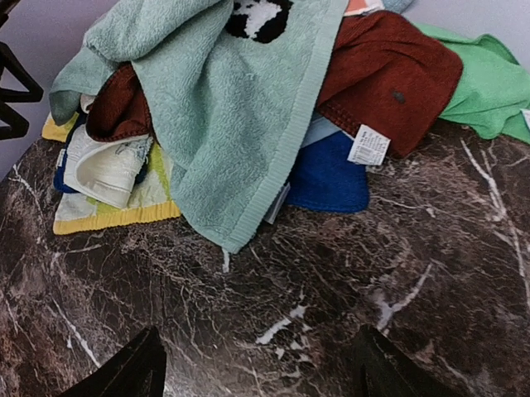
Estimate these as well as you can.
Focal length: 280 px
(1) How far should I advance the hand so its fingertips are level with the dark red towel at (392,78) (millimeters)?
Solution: About 146 millimeters.
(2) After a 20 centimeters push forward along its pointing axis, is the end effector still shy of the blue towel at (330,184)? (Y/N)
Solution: N.
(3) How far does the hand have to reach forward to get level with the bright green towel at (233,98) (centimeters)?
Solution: About 12.2 centimeters.
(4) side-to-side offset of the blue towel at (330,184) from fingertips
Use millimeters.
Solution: Right by 51 millimeters.
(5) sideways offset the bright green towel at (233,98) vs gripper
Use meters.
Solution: Left by 0.016 meters.
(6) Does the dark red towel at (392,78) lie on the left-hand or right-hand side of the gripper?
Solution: Right.
